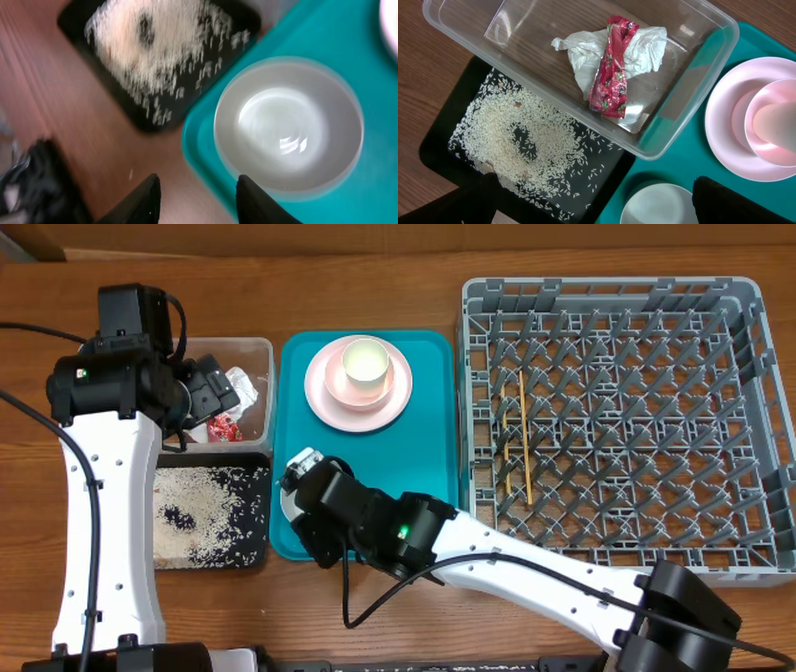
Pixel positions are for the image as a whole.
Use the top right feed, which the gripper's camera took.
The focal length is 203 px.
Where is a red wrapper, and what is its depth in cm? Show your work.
Position in the image: (612, 68)
Edge pixels: (605, 116), (620, 16)
Span in the image = √((620 - 605)² + (116 - 16)²) = 101 px
Real span ≈ 13.4 cm
Distance from the camera = focal length × real span / span in the image = 203 × 13.4 / 101 = 26.9 cm
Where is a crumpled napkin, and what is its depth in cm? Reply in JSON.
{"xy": [647, 53], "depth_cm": 27.3}
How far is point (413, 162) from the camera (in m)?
0.324
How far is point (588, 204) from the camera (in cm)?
32.6
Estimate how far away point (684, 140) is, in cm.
32.2
